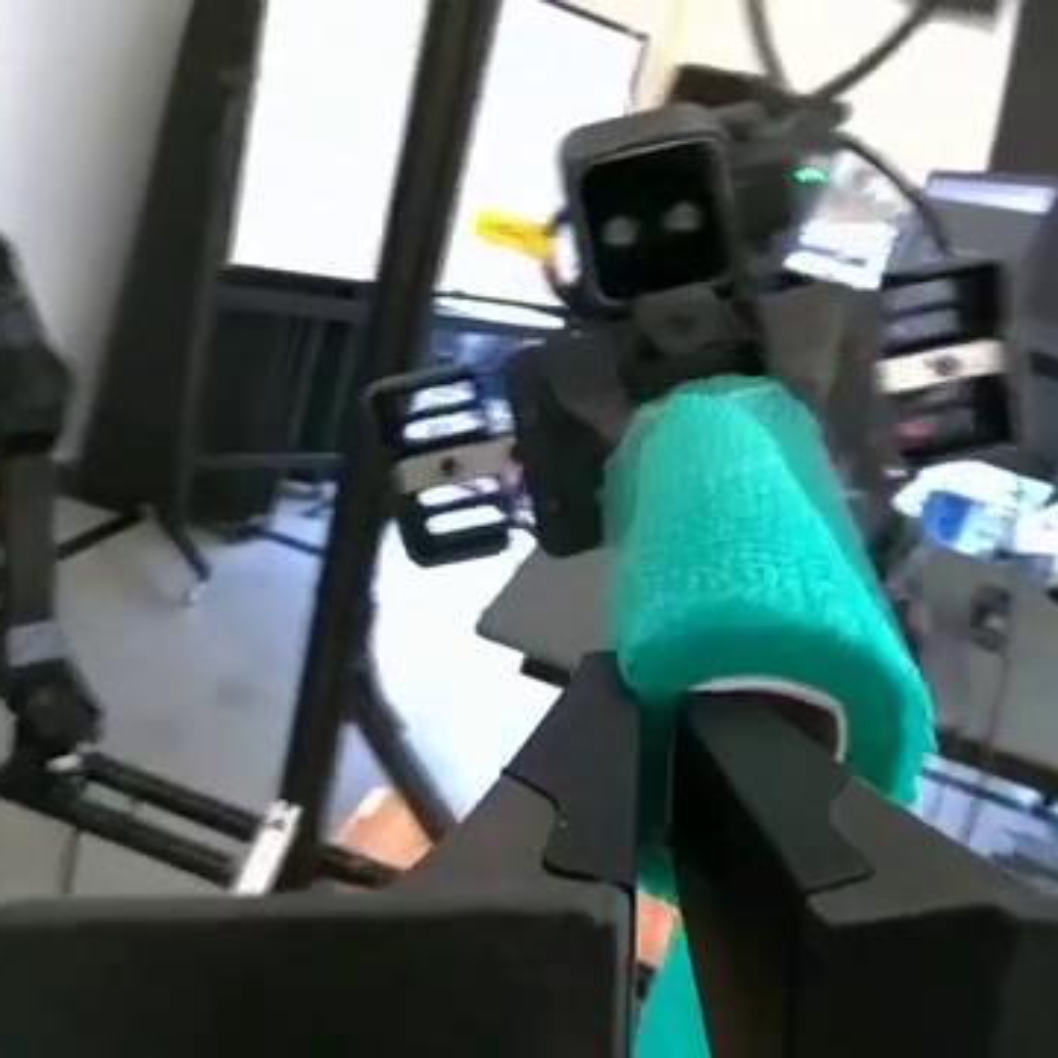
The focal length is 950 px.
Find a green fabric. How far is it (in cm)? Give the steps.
Location: (745, 583)
Endpoints: (616, 648), (890, 614)
Size in the image = √((890 − 616)² + (648 − 614)²) = 276 px
True size ≈ 3.0 cm
Depth = focal length × true size ÷ size in the image = 950 × 3.0 ÷ 276 = 10.3 cm
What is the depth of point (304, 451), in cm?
306.9
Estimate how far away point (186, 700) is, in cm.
223.1
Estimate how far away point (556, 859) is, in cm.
6.2
